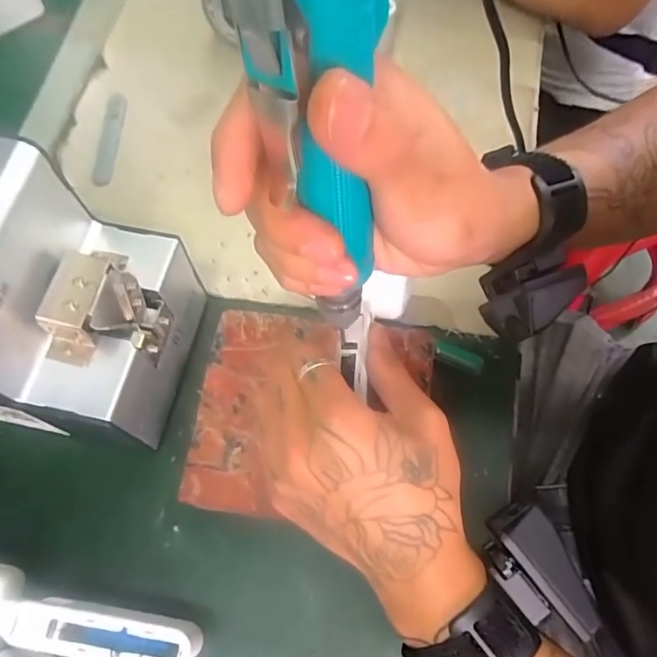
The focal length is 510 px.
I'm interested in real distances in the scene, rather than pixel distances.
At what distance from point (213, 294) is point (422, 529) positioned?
24.7 cm

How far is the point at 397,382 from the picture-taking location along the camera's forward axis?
0.28m

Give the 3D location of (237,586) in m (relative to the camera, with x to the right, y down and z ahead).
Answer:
(-0.058, 0.166, 0.313)

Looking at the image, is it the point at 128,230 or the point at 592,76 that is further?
the point at 592,76

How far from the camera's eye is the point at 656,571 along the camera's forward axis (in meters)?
0.31

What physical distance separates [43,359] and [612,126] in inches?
13.76

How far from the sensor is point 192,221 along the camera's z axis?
1.419 ft

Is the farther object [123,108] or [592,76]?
[592,76]

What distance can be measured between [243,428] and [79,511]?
12.9cm

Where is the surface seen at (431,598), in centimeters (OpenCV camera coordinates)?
(4.9, 12.8, 22.7)

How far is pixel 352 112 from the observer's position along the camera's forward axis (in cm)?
15.2

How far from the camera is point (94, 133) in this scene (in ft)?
1.57

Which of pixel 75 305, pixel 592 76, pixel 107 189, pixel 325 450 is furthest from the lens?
pixel 592 76

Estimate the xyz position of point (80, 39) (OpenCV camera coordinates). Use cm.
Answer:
(-23.4, -27.0, 52.8)

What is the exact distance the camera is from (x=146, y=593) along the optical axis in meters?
0.31

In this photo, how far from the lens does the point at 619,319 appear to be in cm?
100.0

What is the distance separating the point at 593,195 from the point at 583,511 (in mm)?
245

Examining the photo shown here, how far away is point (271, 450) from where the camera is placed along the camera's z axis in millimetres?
252

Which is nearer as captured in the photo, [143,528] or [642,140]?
[642,140]

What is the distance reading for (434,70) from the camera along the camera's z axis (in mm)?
486

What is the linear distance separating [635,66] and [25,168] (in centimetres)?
61.4

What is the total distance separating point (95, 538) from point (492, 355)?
0.978 feet

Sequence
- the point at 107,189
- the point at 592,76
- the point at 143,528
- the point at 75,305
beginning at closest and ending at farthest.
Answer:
1. the point at 75,305
2. the point at 143,528
3. the point at 107,189
4. the point at 592,76
